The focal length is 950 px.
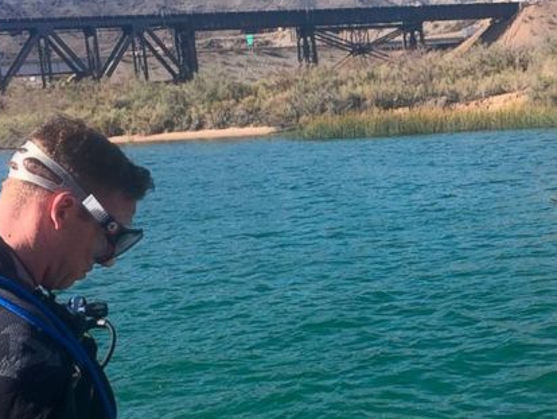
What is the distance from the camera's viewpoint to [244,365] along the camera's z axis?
9983 millimetres

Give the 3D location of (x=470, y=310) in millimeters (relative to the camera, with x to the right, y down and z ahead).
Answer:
(2292, 1209, 11248)

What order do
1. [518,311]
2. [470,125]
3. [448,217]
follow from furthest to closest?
[470,125], [448,217], [518,311]

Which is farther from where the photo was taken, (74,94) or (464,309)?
(74,94)

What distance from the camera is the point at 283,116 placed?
50363mm

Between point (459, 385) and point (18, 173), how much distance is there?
6722 millimetres

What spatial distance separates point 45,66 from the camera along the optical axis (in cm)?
6840

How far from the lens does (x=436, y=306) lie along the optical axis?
38.1ft

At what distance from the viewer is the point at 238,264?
15.4 m

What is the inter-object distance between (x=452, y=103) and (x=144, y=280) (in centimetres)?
3551

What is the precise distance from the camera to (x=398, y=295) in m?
12.3

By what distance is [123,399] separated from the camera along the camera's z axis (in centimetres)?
930

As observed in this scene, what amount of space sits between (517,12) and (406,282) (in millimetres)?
60301

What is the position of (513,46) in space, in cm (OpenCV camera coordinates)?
(1578, -1103, 6342)

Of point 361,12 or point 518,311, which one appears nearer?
point 518,311

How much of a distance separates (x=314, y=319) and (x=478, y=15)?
6256 centimetres

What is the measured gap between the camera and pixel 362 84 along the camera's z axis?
55042mm

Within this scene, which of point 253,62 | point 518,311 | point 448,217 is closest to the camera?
point 518,311

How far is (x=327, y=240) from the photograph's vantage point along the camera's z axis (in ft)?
55.2

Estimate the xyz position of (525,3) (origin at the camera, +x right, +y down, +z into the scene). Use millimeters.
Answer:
(18530, -15564, 70809)

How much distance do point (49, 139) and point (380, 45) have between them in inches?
2794

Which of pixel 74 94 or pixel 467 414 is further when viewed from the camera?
pixel 74 94

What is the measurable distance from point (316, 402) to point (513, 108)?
35602mm
